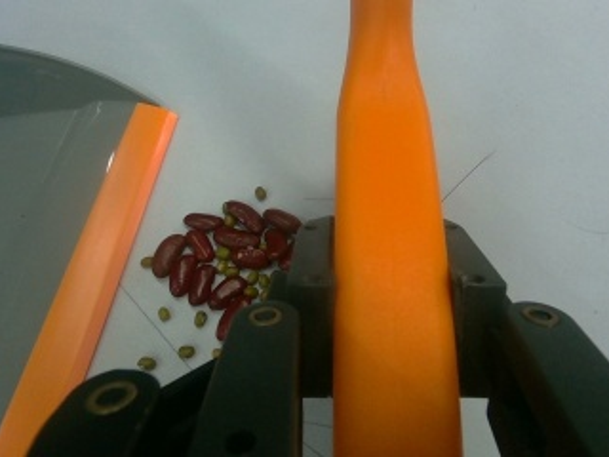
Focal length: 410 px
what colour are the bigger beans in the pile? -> the bigger beans are dark red.
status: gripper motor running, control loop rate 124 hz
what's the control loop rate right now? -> the control loop rate is 124 hz.
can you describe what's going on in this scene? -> a dark gripper is holding an orange handle over a pale surface. next to it is a small pile of red kidney beans mixed with little green beans. on the left there's a grey dustpan-like thing with an orange edge.
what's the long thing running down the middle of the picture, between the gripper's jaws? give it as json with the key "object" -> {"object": "orange handle"}
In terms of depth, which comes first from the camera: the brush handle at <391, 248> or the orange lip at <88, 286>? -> brush handle
